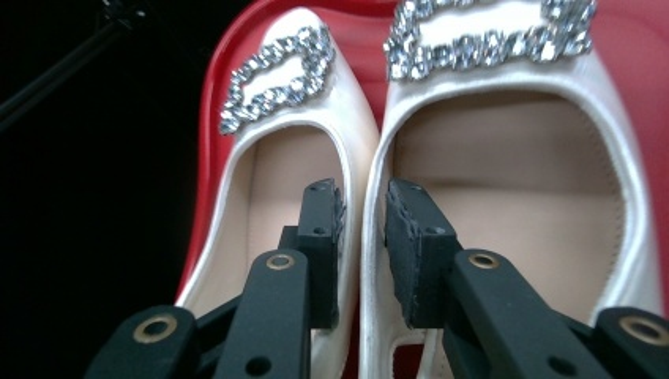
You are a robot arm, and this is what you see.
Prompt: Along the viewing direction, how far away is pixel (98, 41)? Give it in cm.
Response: approximately 93.8 cm

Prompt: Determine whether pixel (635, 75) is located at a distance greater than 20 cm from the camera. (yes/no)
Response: no

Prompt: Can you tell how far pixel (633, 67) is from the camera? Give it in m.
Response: approximately 0.121 m

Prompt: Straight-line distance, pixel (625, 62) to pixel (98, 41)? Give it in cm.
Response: approximately 116.7 cm

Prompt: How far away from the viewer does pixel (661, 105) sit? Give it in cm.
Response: approximately 11.7 cm

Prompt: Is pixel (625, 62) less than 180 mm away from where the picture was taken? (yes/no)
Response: yes

